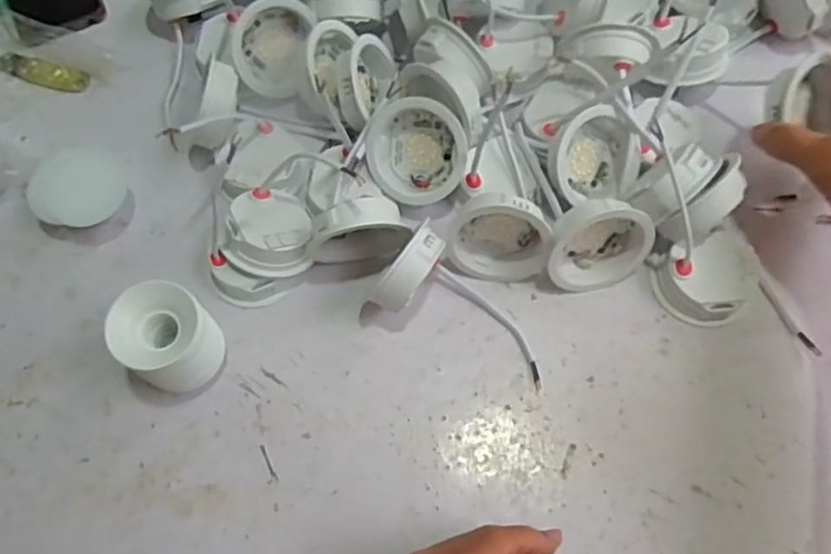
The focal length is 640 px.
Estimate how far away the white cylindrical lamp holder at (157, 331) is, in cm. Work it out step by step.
Opposite edges: (117, 297), (216, 378)
True span ≈ 8.4 cm
Apparent span = √((216 − 117)² + (378 − 297)²) = 128 px
Distance = focal length × true span / apparent span = 640 × 8.4 / 128 = 42.0 cm
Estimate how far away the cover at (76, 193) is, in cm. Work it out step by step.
Opposite edges: (26, 189), (128, 189)
True span ≈ 7.6 cm
Apparent span = 128 − 26 = 102 px
Distance = focal length × true span / apparent span = 640 × 7.6 / 102 = 47.7 cm
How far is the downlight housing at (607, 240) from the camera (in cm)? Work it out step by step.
Opposite edges: (552, 245), (653, 245)
True span ≈ 6.9 cm
Apparent span = 653 − 552 = 101 px
Distance = focal length × true span / apparent span = 640 × 6.9 / 101 = 43.7 cm
